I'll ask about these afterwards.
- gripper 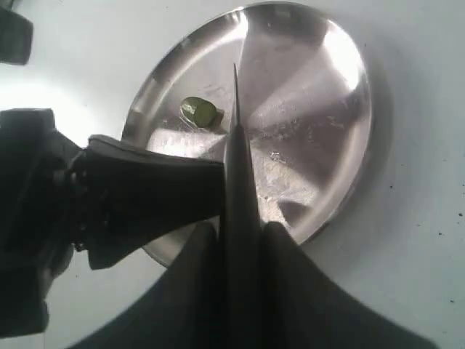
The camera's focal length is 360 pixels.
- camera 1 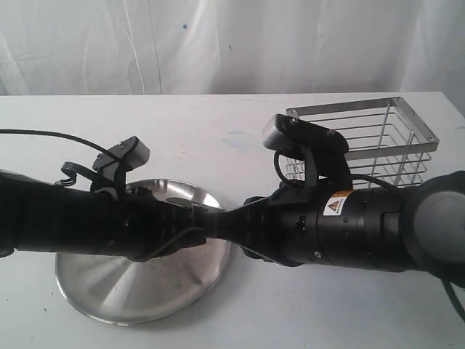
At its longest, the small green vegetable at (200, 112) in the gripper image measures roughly 0.04 m.
